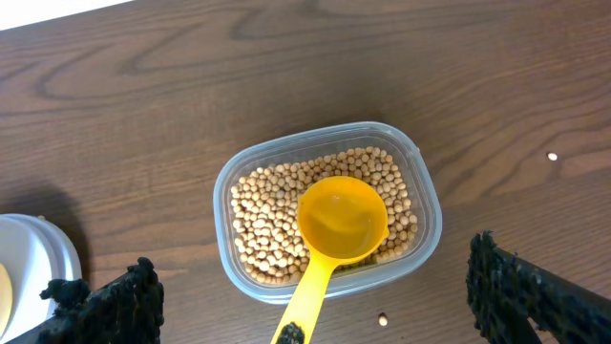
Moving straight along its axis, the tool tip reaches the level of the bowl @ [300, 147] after 16.1 cm.
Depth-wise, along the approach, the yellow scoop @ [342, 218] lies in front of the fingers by 12.5 cm.
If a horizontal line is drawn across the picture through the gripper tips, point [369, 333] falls below it.
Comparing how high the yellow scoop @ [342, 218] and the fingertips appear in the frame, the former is higher.
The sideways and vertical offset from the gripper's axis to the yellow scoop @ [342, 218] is 2.9 cm to the right and 5.8 cm down.
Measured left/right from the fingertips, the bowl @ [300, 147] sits 0.3 cm to the left.
